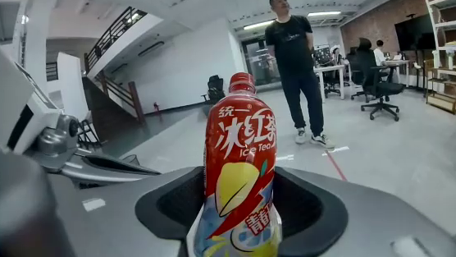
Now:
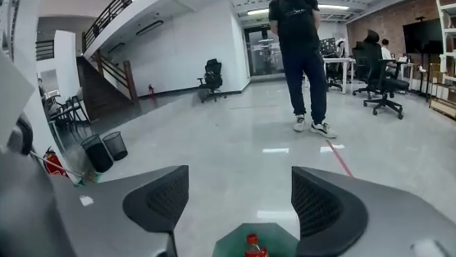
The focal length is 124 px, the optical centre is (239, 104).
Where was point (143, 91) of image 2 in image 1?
[148, 109]
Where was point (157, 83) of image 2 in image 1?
[161, 100]
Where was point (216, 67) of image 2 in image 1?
[218, 83]
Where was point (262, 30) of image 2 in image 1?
[259, 42]
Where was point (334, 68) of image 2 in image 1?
[331, 75]
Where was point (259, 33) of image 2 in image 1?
[256, 44]
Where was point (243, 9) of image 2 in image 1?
[239, 24]
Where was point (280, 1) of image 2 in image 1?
[276, 27]
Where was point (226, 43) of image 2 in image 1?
[226, 59]
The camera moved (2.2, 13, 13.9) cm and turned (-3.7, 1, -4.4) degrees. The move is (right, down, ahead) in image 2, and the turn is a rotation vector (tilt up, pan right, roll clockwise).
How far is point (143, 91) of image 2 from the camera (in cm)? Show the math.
Match in image 1: (148, 109)
Lens distortion: too large to triangulate
Depth by eye ≈ 417.6 cm
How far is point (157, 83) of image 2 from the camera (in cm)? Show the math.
Match in image 1: (161, 100)
Lens distortion: too large to triangulate
Depth by eye ≈ 395.1 cm
